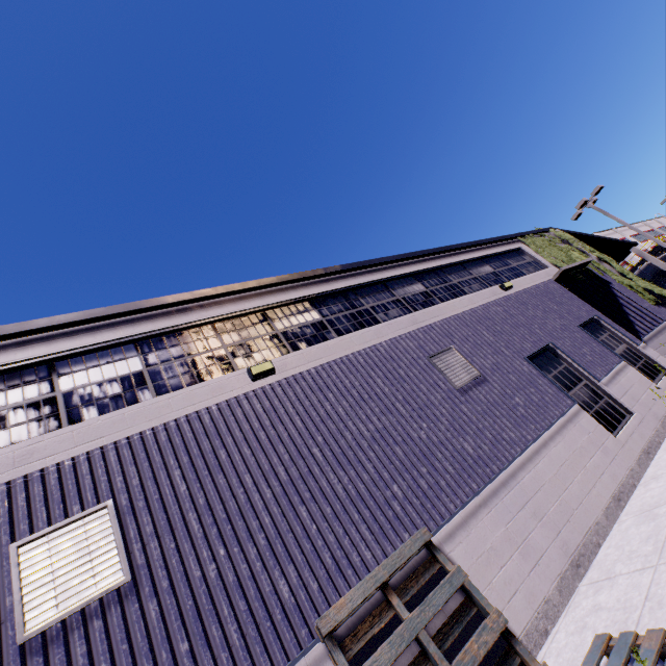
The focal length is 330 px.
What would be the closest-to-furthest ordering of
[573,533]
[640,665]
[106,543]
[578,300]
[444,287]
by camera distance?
1. [640,665]
2. [106,543]
3. [573,533]
4. [444,287]
5. [578,300]

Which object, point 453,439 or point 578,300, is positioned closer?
point 453,439

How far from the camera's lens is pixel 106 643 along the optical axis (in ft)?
11.4

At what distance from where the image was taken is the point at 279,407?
5914 millimetres

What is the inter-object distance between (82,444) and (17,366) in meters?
1.93

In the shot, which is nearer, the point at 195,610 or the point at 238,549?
the point at 195,610

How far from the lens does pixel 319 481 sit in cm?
519

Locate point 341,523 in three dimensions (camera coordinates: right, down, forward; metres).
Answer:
(0.13, 2.78, 4.84)

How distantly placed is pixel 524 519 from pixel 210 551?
16.4 ft

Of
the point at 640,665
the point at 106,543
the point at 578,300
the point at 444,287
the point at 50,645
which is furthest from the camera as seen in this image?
the point at 578,300

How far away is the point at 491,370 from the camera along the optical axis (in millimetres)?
8070

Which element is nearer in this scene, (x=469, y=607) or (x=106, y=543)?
(x=106, y=543)

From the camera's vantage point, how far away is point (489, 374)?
7.98m

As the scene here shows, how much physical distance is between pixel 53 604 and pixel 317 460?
3.41 m

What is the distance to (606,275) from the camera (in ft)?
47.4

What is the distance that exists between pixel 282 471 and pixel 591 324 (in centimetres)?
1167

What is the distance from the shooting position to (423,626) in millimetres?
3910

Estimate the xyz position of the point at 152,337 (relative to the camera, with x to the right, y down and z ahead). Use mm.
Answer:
(-3490, 91, 6438)

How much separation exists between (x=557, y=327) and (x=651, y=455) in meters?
4.09

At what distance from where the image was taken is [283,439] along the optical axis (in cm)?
552

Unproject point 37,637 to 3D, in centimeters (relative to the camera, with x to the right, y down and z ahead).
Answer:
(-300, 309, 338)

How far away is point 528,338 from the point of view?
9.45 meters

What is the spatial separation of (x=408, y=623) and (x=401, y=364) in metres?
4.49
